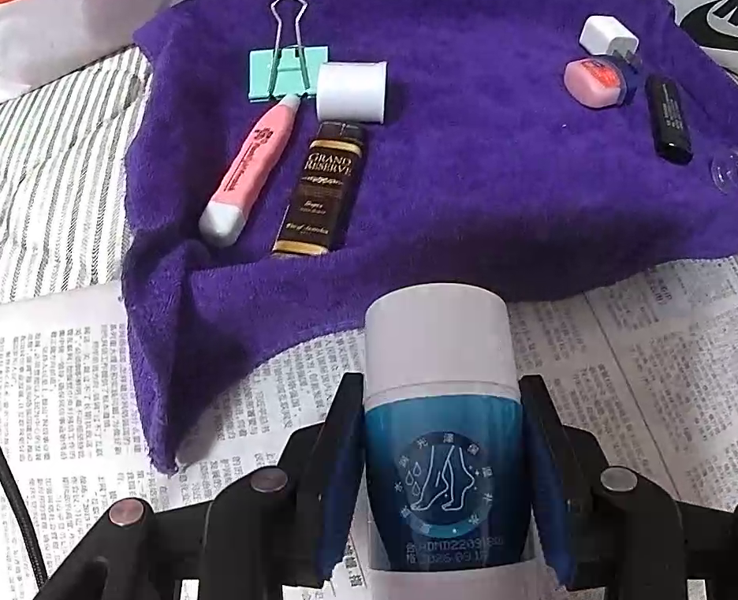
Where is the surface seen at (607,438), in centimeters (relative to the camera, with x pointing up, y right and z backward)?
(-5.2, 8.4, -15.5)

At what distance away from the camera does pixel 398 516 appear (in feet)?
0.294

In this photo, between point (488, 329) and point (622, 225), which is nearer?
point (488, 329)

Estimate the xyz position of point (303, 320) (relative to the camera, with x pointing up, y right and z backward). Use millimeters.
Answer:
(-7, -22, -161)

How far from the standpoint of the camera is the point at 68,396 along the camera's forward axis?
0.520ft

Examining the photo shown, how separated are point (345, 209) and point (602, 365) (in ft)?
0.398

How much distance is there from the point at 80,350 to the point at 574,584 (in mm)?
182

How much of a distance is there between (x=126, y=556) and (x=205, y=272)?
95 mm

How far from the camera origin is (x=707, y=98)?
9.36 inches

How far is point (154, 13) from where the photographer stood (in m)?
0.265

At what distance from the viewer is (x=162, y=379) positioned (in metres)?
0.126

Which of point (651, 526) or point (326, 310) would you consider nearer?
point (651, 526)

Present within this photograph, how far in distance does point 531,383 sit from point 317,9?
0.252 meters

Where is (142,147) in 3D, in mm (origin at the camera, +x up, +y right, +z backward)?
(59, -93, -173)

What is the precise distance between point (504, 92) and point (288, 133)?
0.398 ft

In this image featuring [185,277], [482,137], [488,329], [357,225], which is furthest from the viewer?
[482,137]

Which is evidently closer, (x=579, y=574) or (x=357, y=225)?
(x=579, y=574)

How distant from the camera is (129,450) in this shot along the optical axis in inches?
5.98

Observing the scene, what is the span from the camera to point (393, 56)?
25.6cm

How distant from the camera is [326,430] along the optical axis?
0.318 feet

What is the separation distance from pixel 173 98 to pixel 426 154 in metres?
0.122

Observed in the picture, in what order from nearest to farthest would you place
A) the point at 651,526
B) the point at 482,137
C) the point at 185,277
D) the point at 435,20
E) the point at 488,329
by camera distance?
the point at 651,526, the point at 488,329, the point at 185,277, the point at 482,137, the point at 435,20

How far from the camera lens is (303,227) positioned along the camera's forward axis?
181 millimetres
